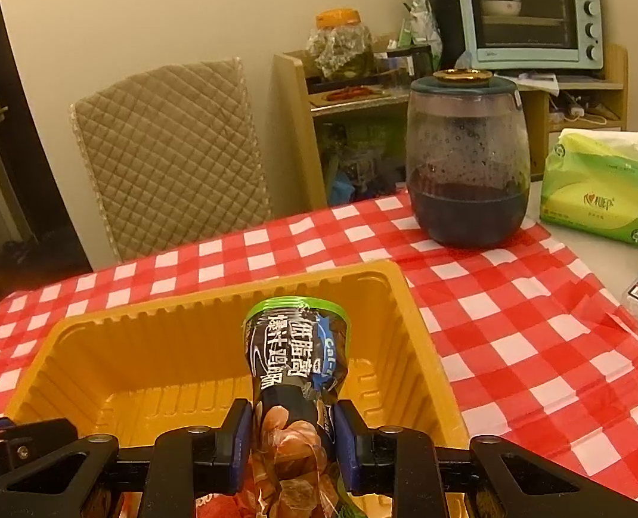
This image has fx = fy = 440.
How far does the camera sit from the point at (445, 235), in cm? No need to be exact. Approximately 43cm.
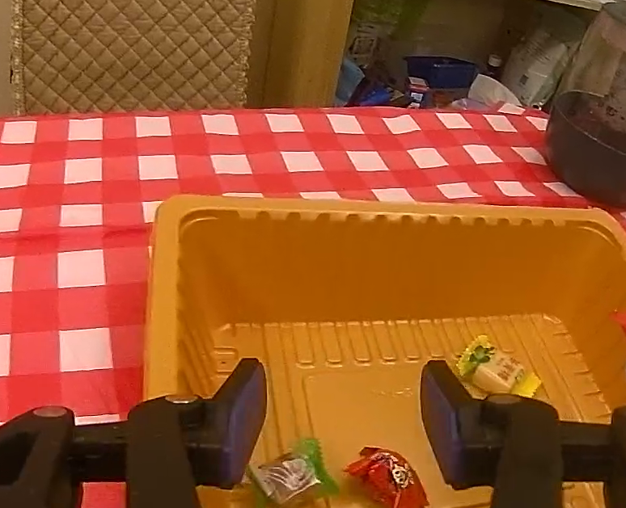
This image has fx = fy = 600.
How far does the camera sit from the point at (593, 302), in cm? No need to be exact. Approximately 34cm.
